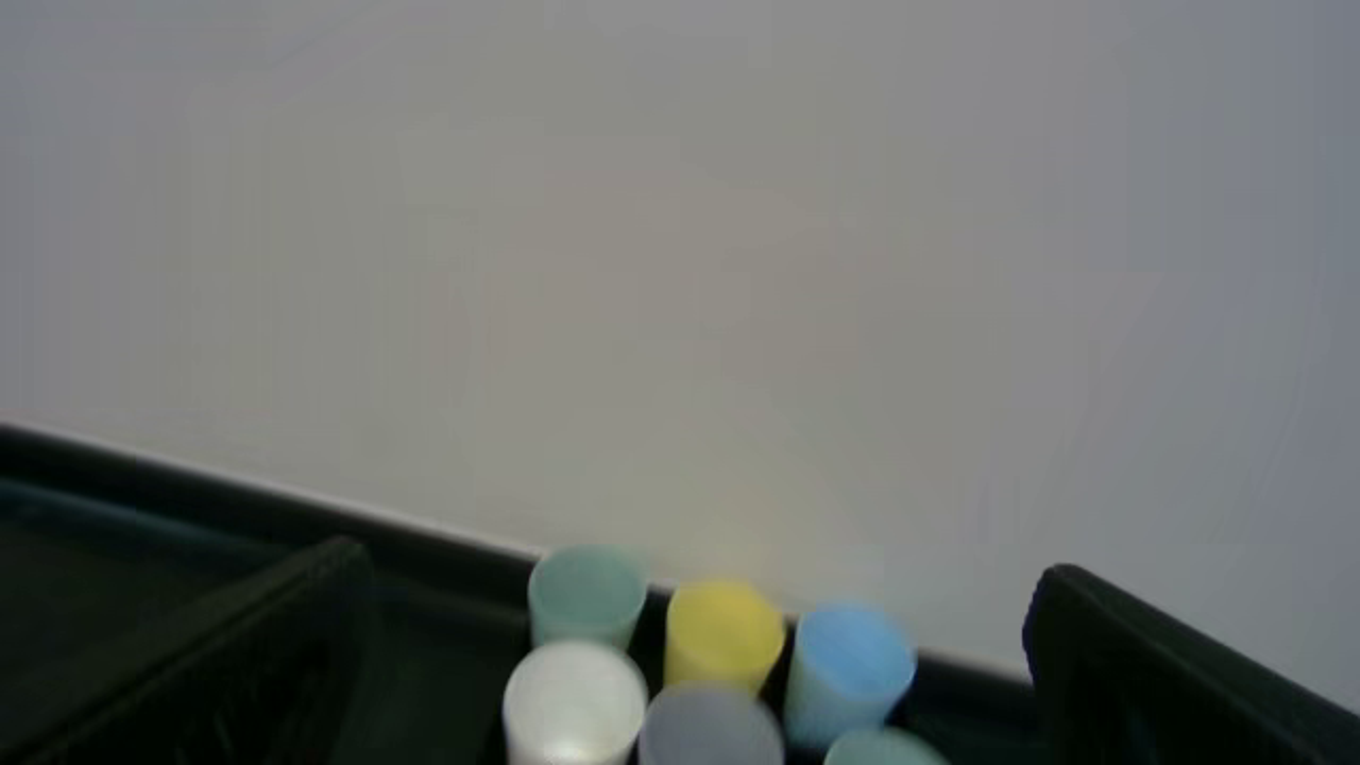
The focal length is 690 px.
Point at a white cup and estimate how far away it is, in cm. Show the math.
Pixel: (574, 710)
Edge pixels: (504, 703), (644, 703)
Size in the image = 644 - 504 = 140 px
True size ≈ 7.7 cm
Depth = focal length * true size / size in the image = 690 * 7.7 / 140 = 38.0 cm
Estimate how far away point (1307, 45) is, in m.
0.335
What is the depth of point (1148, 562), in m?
0.436
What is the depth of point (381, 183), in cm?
43.5
